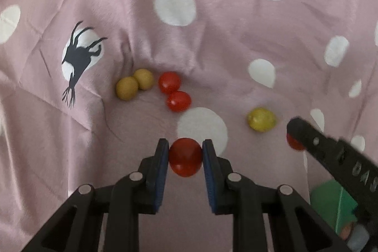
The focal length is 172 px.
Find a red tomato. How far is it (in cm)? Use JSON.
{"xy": [185, 160], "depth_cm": 11.2}
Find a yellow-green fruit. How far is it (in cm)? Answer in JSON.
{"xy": [260, 119], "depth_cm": 22.7}
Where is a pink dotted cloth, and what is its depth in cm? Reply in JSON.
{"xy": [215, 30], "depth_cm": 25.8}
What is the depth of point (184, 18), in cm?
22.8
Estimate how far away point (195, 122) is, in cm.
21.9
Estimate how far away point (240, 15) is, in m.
0.24
